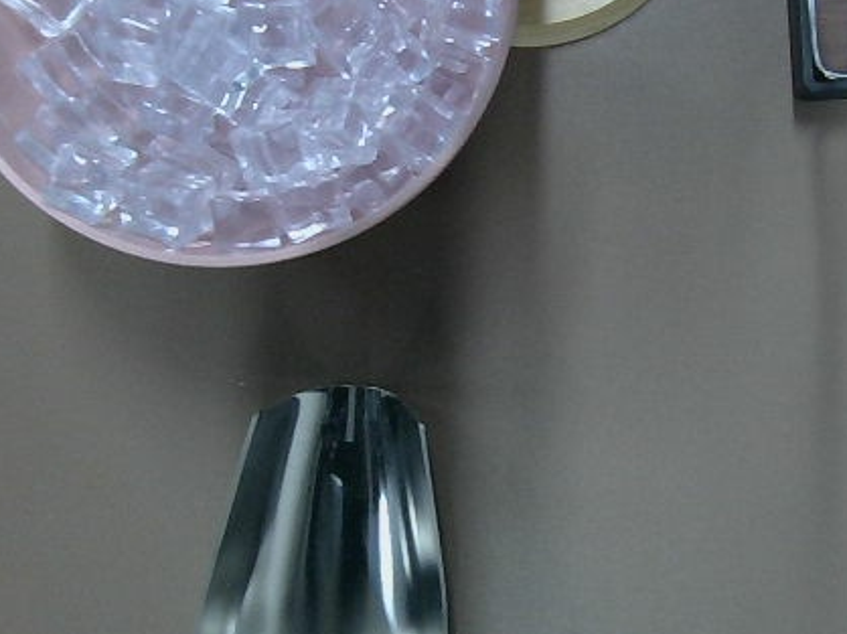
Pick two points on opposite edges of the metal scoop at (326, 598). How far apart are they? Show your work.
Physical size ≈ 9.4 cm
Edge pixels: (205, 598), (444, 598)
Apparent size = 444 − 205 = 239 px
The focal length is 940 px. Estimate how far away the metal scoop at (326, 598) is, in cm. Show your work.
Depth = focal length × physical size ÷ apparent size = 940 × 9.4 ÷ 239 = 37.0 cm
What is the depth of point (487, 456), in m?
0.399
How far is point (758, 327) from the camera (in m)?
0.397
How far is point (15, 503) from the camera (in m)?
0.402
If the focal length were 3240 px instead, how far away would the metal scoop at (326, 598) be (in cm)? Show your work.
Depth = focal length × physical size ÷ apparent size = 3240 × 9.4 ÷ 239 = 127.4 cm
